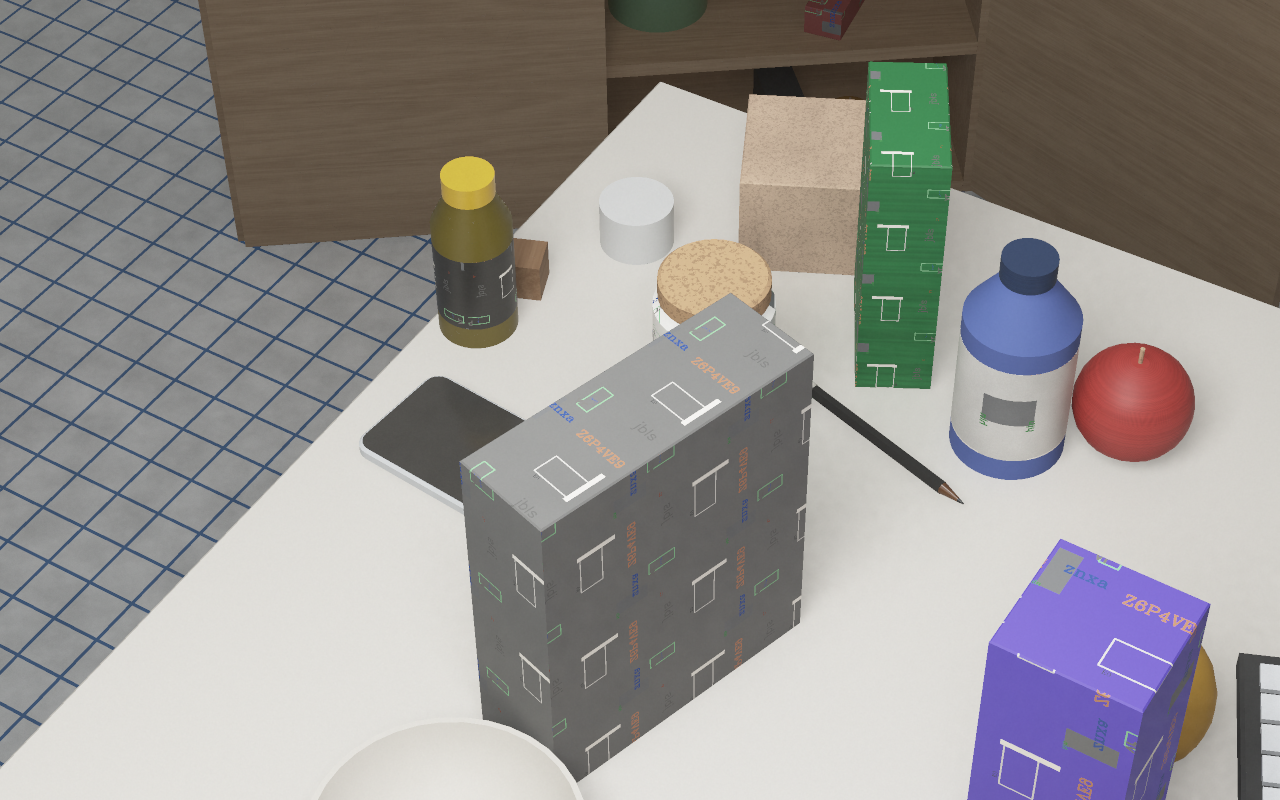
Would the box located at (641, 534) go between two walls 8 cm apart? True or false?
False

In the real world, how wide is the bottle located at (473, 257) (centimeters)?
Close to 4 cm.

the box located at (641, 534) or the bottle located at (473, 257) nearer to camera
Closer: the box

